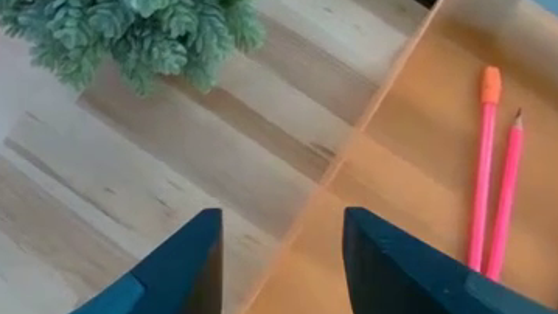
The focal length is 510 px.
Would a sideways shift to the camera's left take the gripper toward or away from the pink pencil at pixel (509,177)? -> away from
Would you need to add to the pink pencil at pixel (509,177)'s x-coordinate to reach the centre's x? -> no
